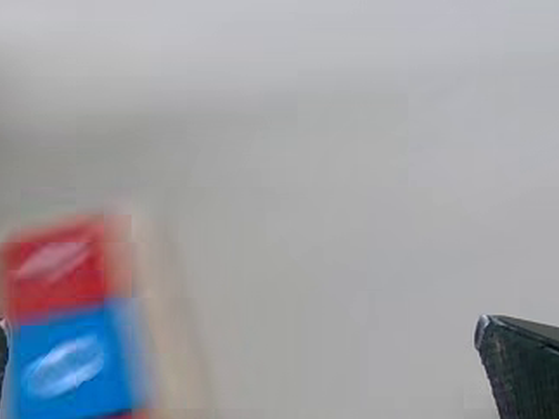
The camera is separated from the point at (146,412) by 5.7 inches.
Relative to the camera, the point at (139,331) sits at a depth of 6.3 inches.
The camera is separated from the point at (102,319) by 6.2 inches.
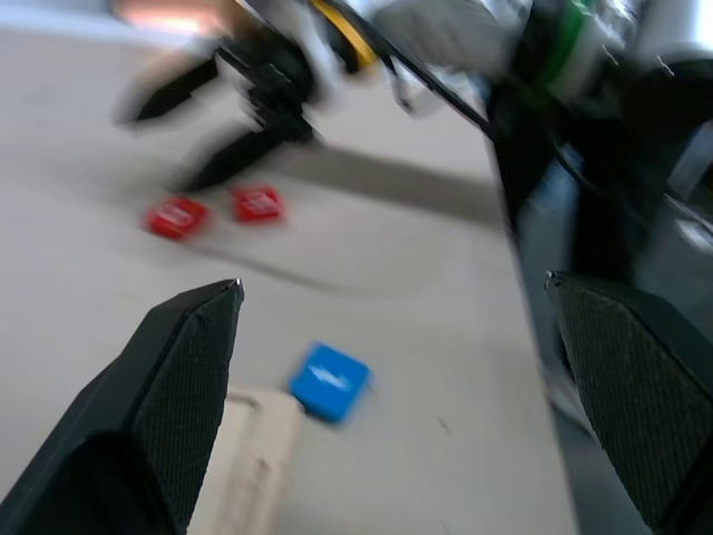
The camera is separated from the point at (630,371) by 2.8 inches.
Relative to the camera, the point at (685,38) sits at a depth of 10.0 inches.
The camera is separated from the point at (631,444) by 2.8 inches.
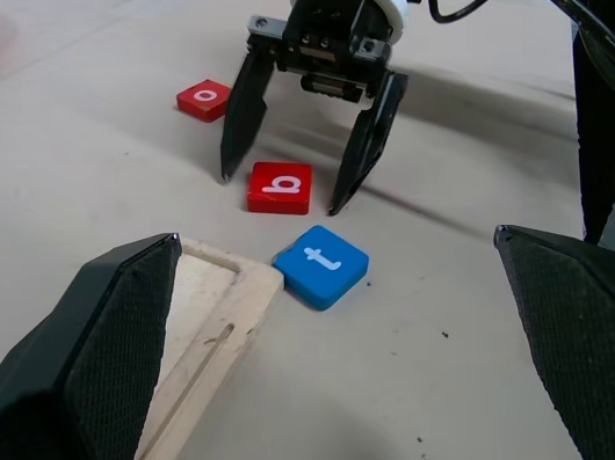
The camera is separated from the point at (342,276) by 7.4 inches.
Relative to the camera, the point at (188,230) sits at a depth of 8.5 inches.
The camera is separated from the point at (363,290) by 7.7 inches.
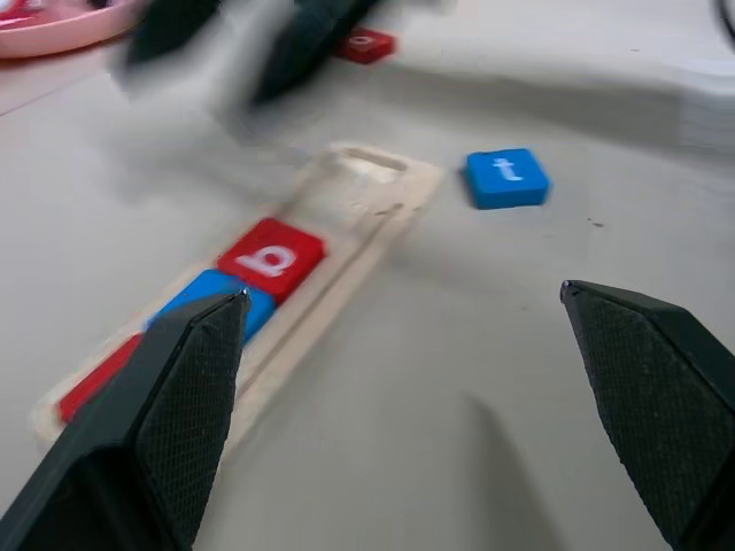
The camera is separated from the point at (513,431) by 4.9 inches.
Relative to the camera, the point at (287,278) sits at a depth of 6.1 inches.
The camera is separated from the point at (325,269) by 6.6 inches.
